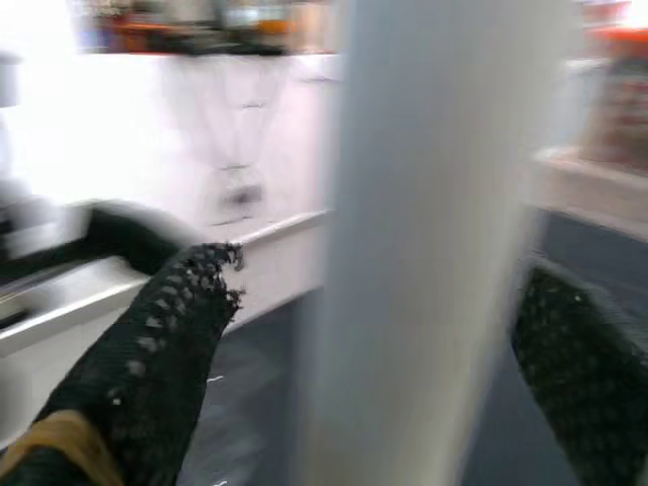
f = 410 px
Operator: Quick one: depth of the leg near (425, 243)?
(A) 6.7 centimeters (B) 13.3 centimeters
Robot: (A)
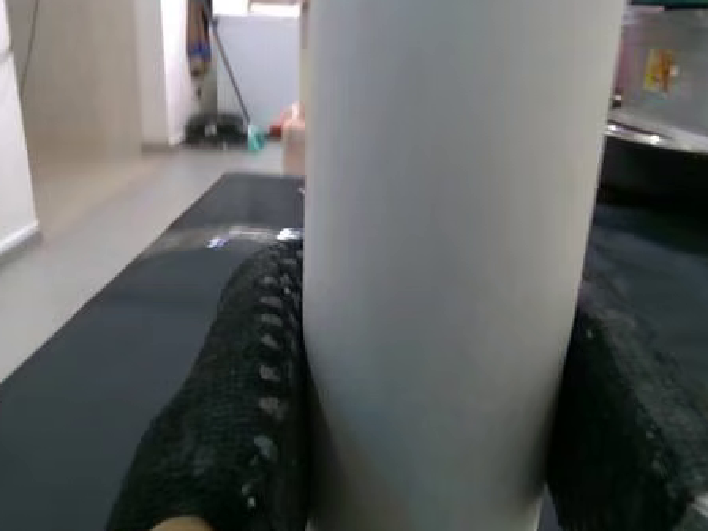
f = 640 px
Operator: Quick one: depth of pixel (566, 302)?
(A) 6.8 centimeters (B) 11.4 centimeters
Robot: (A)
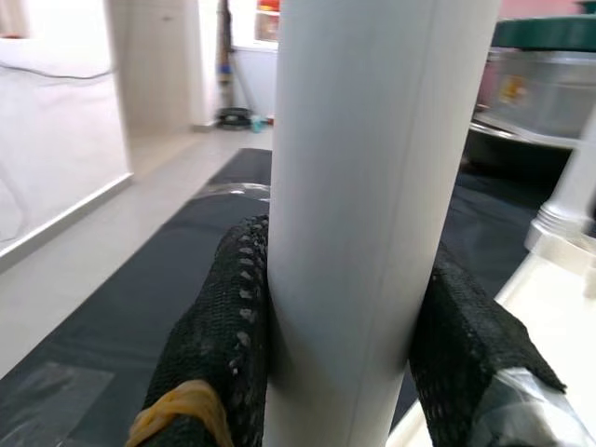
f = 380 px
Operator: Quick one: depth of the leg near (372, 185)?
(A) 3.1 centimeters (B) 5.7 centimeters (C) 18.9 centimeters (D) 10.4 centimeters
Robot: (B)
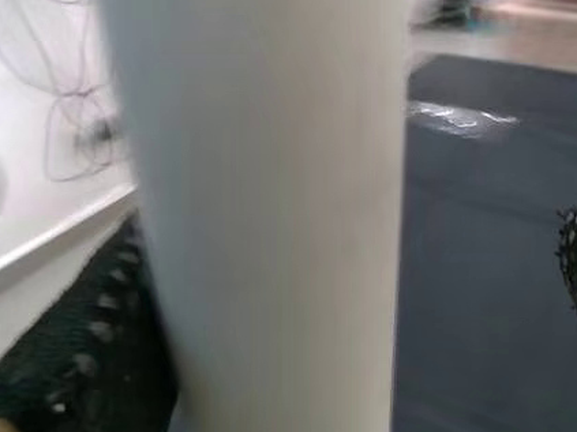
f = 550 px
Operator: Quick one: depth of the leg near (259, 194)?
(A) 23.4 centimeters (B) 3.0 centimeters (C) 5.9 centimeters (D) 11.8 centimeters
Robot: (C)
